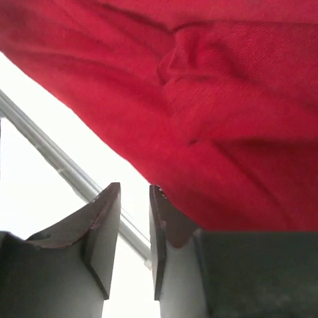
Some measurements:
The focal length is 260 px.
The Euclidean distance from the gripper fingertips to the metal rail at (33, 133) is 22.6 centimetres.
